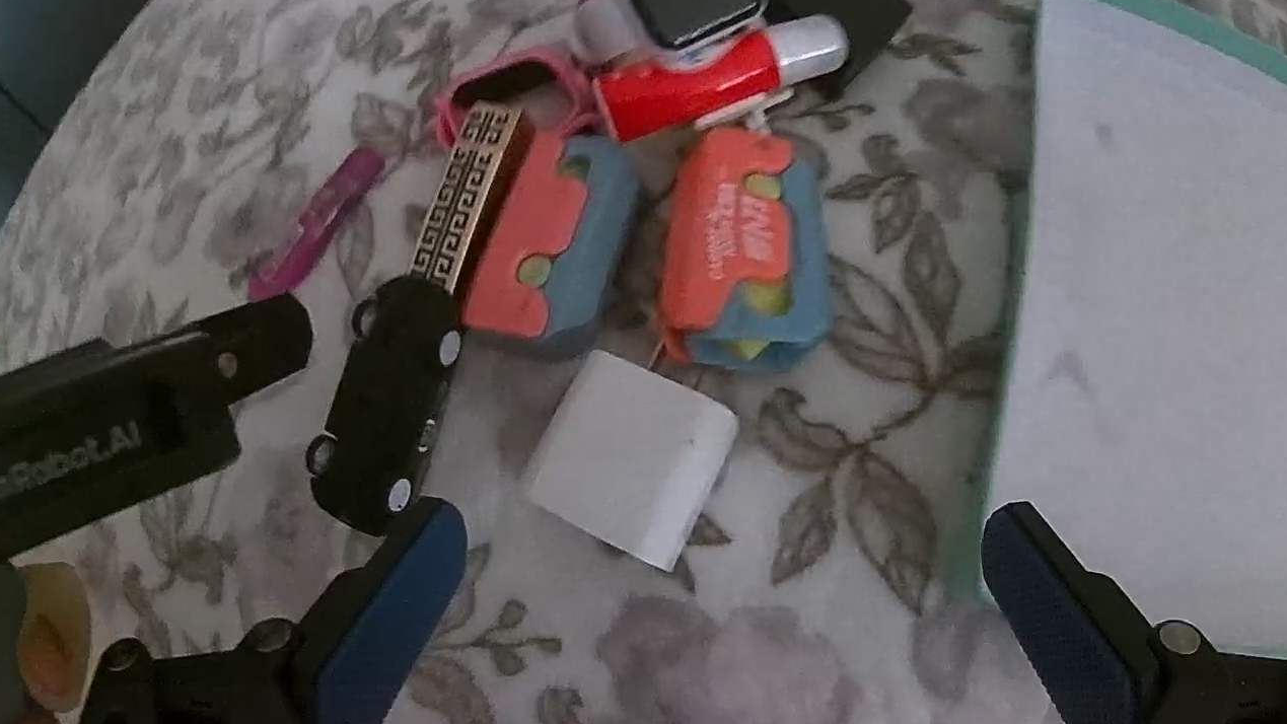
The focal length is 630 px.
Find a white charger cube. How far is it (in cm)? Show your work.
Position in the image: (632, 454)
Opposite edges: (553, 417), (707, 494)
Size in pixels = sqrt((707 - 553)**2 + (494 - 417)**2) = 172 px
Real size ~ 4.1 cm
Depth = focal length * real size / size in pixels = 630 * 4.1 / 172 = 15.0 cm
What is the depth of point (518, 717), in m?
0.139
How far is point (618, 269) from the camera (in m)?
0.190
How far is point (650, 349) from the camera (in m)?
0.178
